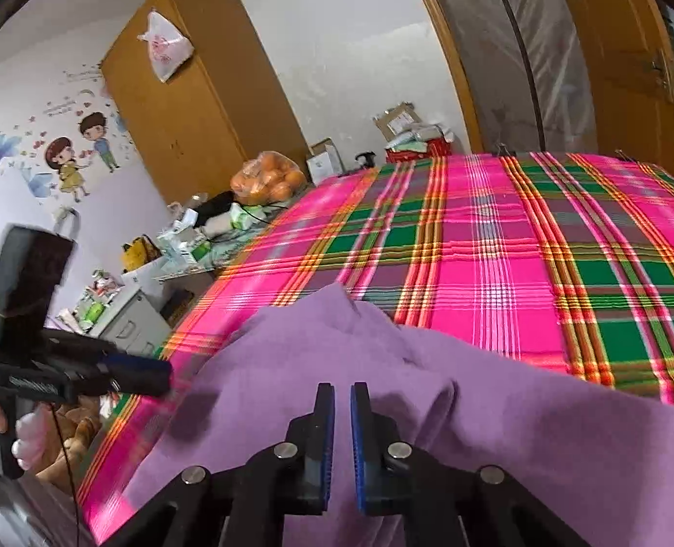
1. Checking: how far is the wooden wardrobe at pixel [191, 118] from my camera right now?
around 122.9 cm
2. How far from pixel [264, 305] is the wooden wardrobe at pixel [191, 118]?
around 139.6 cm
3. How far into the scene is pixel [171, 301], counting from the camera?
around 148.0 cm
4. If I drew a straight line from pixel [150, 210] to pixel [171, 301], how long would it be?
around 64.5 cm
5. Please report the distance between the lens and pixel [367, 130].
around 155.1 cm
